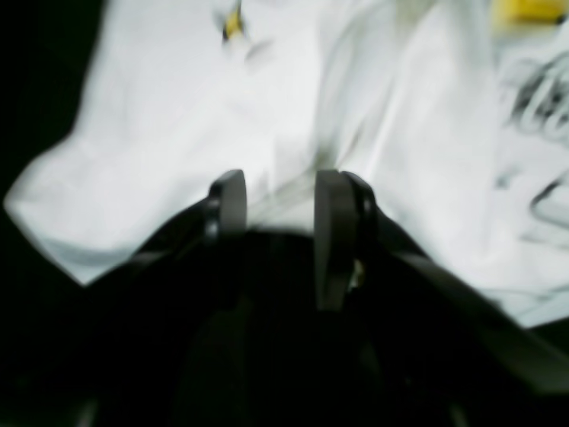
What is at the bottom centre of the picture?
It is a dark gripper with two fingers pointing up.
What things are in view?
Two dark gripper fingers, crumpled white cloth-like material with yellow and grey marks, and a dark surface.
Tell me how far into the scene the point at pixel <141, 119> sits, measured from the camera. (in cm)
23.2 cm
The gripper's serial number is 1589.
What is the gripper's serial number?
1589
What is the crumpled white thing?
It looks like a piece of white cloth with some yellow and grey markings.
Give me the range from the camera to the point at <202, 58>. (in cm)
21.3 cm
